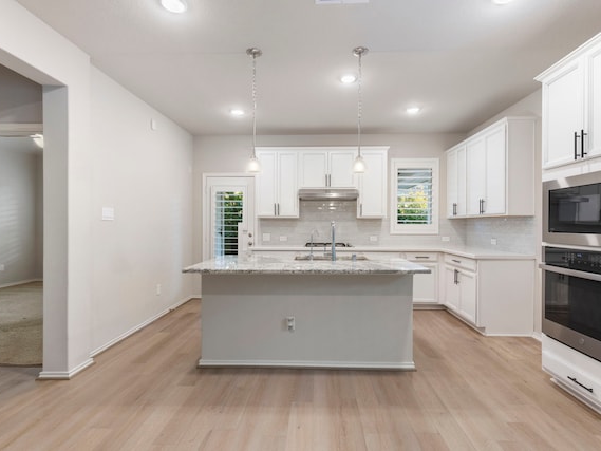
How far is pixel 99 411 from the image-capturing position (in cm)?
225

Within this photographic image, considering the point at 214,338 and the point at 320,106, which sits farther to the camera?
the point at 320,106

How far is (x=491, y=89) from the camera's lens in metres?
3.63

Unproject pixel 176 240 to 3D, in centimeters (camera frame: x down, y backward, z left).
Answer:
(22, -500, 185)

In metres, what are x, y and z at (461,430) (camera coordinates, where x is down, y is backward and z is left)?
(1.25, -2.02, -0.98)

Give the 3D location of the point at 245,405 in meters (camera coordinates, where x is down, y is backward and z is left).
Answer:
(1.25, -2.31, 0.38)

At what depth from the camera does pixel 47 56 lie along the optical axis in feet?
8.26

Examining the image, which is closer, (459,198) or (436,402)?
(436,402)

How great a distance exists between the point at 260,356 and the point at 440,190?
3969mm

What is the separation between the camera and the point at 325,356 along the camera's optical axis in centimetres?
290

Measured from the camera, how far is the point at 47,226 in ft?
8.92

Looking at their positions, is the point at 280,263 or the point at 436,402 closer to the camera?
the point at 436,402

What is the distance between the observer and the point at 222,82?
347 cm

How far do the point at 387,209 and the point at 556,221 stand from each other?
2.86 meters

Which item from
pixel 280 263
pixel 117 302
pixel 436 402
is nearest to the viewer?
pixel 436 402

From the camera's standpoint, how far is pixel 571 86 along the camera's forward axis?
7.66 feet

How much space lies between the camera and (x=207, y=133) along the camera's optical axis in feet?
17.9

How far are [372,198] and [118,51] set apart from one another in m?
3.61

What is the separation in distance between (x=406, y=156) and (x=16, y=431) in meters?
5.36

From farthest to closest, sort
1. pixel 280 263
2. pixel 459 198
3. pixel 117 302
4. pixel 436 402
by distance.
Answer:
pixel 459 198 → pixel 117 302 → pixel 280 263 → pixel 436 402

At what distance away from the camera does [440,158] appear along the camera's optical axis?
5.35 metres

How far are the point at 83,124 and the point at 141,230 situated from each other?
1.45m

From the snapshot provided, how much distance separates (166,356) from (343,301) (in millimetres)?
1773
